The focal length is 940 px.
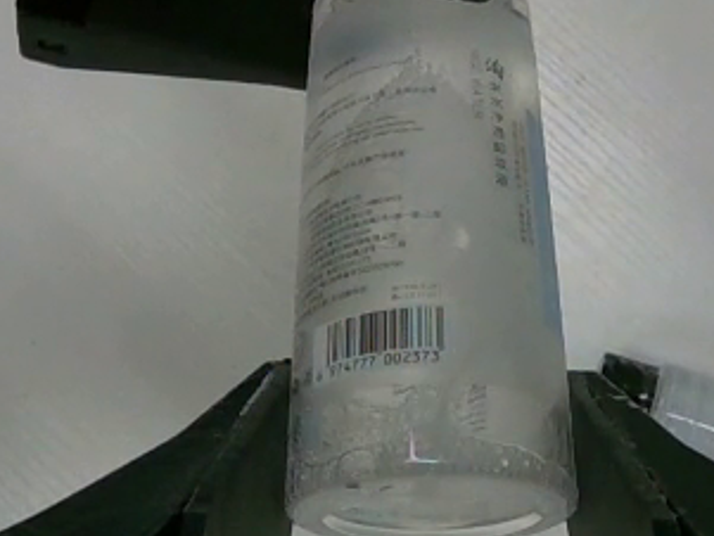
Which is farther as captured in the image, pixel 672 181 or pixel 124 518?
pixel 672 181

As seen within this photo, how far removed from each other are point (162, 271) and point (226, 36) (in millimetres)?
202

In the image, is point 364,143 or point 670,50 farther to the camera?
point 670,50

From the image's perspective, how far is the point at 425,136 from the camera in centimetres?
13.6

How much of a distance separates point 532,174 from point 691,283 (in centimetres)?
23.1

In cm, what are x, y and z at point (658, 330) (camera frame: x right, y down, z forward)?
(11.4, 2.4, 34.6)

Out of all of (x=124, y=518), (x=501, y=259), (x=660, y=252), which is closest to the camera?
(x=124, y=518)

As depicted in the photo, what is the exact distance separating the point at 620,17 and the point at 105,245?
22.6 cm

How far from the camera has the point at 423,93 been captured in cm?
14.0

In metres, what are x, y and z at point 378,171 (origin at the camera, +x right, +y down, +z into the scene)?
(0.003, -0.014, 0.135)

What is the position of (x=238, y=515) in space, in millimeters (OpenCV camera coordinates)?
(-13, 27, 103)

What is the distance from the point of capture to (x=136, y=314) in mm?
375

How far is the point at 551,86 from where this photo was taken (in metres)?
0.368

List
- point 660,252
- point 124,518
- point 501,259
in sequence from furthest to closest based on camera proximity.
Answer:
point 660,252 → point 501,259 → point 124,518

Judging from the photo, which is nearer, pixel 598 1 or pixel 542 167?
pixel 542 167

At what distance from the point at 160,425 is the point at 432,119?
25.8cm

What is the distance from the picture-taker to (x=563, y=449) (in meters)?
0.124

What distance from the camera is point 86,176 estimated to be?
38.8 centimetres

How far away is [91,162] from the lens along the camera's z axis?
0.388 meters

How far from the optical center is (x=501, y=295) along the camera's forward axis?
0.411 feet

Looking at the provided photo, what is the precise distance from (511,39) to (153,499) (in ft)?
0.310

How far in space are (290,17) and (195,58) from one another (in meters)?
0.021

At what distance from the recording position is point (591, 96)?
36.5 cm
